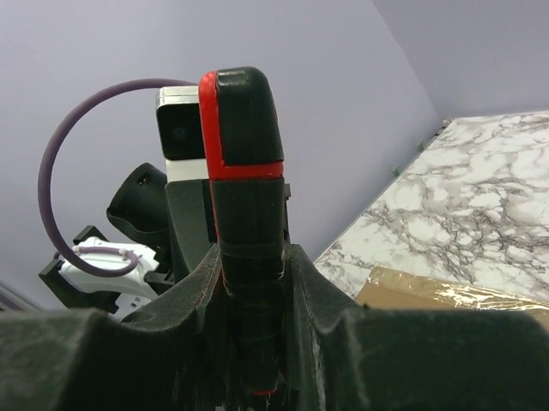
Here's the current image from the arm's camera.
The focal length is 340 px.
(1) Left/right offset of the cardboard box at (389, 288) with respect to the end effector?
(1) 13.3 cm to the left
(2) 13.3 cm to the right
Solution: 2
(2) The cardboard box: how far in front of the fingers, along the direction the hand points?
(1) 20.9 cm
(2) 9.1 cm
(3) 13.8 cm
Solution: 2
